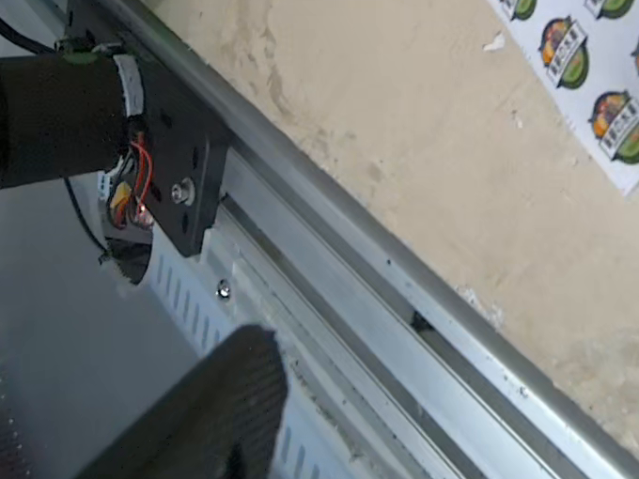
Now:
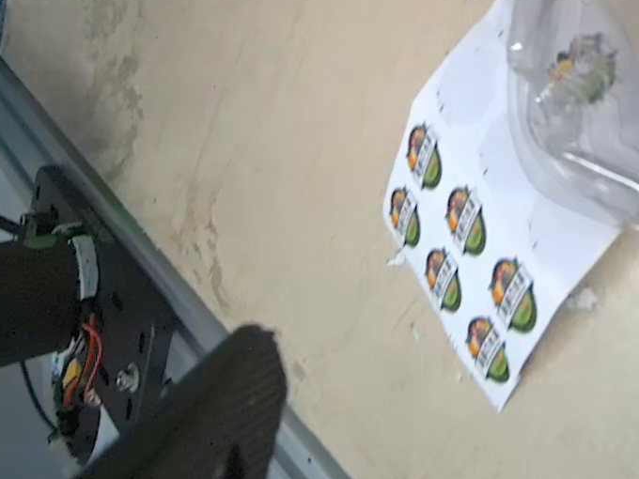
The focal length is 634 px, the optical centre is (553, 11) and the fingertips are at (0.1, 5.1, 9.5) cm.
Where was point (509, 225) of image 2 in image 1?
out of view
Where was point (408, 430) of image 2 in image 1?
[509, 222]
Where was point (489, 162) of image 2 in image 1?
out of view
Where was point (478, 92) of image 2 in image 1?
out of view
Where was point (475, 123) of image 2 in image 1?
out of view
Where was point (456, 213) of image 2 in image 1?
out of view
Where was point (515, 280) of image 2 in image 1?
out of view
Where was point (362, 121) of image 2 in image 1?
out of view
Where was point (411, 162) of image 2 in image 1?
out of view
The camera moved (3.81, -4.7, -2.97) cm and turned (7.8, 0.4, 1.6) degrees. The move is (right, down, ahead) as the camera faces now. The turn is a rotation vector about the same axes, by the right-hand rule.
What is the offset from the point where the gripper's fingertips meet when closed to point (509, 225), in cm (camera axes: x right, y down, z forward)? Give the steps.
Match in image 1: out of view, so can't triangulate
Depth by eye ≈ 18.2 cm
Right of the camera ≈ -1.3 cm
Down from the camera ≈ 5.7 cm
From the fingertips = (right, down, depth) - fingertips = (-1.3, 5.7, 18.2) - (0.1, 5.1, 9.5) = (-1.4, 0.6, 8.7) cm
Would the fingertips close on that exact spot? no
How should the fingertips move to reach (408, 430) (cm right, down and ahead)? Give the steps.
Match in image 1: (509, 222)
Lens distortion: small, but non-square pixels can throw off triangulation
Depth by eye ≈ 22.4 cm
Right of the camera ≈ -5.1 cm
Down from the camera ≈ 13.8 cm
From the fingertips = (right, down, depth) - fingertips = (-5.1, 13.8, 22.4) - (0.1, 5.1, 9.5) = (-5.2, 8.7, 12.9) cm
Would the fingertips close on that exact spot? no
